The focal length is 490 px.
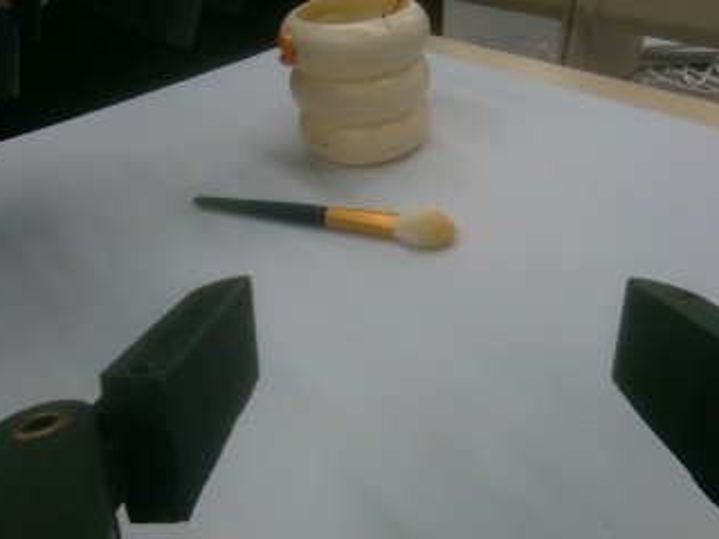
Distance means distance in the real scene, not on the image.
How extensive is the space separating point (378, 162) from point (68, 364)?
22.8cm

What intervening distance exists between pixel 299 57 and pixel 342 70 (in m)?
0.031

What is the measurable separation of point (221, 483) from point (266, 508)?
22mm

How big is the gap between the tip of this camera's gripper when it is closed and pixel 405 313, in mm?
140

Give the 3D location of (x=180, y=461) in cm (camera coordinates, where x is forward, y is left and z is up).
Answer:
(7.0, 2.5, -2.7)

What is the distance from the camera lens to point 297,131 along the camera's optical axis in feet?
1.360

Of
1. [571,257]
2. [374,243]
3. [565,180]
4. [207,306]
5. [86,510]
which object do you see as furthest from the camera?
[565,180]

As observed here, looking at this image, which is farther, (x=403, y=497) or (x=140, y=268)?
(x=140, y=268)

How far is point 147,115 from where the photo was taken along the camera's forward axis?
1.531 ft

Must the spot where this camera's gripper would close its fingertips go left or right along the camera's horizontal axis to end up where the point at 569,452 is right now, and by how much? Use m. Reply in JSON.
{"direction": "right", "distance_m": 0.066}

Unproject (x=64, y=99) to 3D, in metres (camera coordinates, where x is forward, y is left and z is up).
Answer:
(0.522, 0.305, 0.176)

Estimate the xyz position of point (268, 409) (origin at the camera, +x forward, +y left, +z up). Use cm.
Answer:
(21.7, 4.0, -6.2)

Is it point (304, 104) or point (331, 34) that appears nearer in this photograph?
point (331, 34)

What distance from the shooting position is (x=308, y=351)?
0.240 m

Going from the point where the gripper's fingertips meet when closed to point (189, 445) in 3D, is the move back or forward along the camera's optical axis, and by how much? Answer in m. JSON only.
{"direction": "back", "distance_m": 0.038}

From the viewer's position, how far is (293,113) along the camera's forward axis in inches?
17.39

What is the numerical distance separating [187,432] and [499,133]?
14.23 inches

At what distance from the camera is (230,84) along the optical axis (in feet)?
1.658

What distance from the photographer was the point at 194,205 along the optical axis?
34.6 centimetres

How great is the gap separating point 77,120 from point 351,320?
0.380 metres

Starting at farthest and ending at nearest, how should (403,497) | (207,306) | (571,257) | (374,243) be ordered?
(374,243), (571,257), (403,497), (207,306)

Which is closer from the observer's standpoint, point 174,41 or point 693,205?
point 174,41

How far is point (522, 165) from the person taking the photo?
344mm

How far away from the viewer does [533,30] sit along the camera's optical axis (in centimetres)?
227.7

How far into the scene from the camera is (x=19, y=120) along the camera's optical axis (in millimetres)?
506

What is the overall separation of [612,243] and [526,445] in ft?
0.468

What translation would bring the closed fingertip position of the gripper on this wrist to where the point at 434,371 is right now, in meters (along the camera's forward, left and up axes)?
(0.110, -0.019, -0.038)
